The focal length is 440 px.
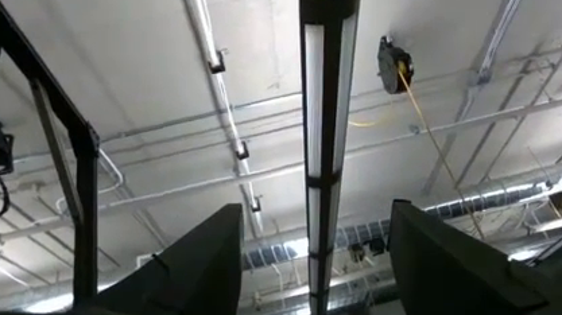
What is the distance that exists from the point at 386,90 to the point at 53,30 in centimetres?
173.9

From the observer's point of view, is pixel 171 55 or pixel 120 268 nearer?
pixel 171 55

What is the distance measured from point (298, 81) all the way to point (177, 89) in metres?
0.695

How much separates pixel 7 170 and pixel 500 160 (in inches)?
145.29

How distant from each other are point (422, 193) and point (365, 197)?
0.558 metres

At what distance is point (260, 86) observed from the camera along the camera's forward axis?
8.266 ft

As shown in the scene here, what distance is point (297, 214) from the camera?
3.813 meters

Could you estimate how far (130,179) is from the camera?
118.93 inches

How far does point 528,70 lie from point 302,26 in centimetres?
213.1

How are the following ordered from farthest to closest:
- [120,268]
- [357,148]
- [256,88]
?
1. [120,268]
2. [357,148]
3. [256,88]

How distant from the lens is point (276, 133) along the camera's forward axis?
113.88 inches

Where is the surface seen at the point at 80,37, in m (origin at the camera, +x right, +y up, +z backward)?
(-0.955, 0.573, -2.028)

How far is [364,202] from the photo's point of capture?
3.818 meters

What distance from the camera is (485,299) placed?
0.066 meters

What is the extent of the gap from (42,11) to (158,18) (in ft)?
1.639

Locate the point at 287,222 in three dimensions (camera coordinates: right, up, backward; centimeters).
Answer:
(5.6, -58.0, -389.8)

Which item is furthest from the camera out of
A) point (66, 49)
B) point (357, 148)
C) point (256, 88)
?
point (357, 148)

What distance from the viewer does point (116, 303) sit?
6.0cm

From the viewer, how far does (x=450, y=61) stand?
8.687 feet

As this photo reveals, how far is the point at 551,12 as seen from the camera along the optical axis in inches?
97.70

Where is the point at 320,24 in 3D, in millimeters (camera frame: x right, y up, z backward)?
(122, 418, -1363)

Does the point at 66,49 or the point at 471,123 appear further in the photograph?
the point at 471,123

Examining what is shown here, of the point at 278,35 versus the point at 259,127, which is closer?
the point at 278,35
